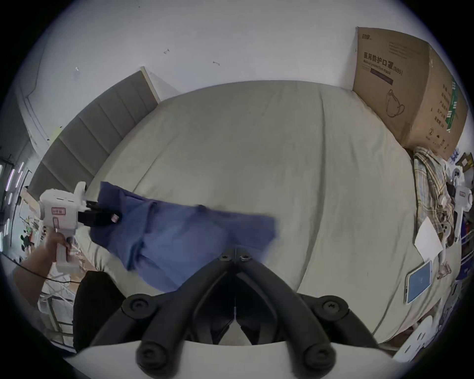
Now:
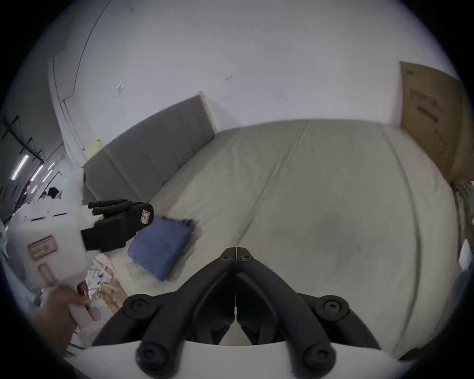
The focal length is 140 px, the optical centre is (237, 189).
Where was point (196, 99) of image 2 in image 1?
[138, 74]
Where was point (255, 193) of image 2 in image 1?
[158, 151]
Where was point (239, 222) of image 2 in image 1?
[141, 175]
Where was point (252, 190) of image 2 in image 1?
[158, 148]
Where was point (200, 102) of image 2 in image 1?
[142, 76]
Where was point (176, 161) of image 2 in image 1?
[118, 134]
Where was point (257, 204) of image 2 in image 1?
[156, 159]
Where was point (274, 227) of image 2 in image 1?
[159, 175]
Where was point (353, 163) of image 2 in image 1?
[257, 115]
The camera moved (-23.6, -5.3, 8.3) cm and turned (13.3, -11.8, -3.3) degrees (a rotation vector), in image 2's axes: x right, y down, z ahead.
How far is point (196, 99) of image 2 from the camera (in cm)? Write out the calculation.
Match in image 1: (138, 74)
Lens distortion: too large to triangulate
Depth by eye: about 87.0 cm
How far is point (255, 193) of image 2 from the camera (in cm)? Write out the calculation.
Match in image 1: (158, 151)
Lens distortion: too large to triangulate
Depth by eye: about 43.2 cm
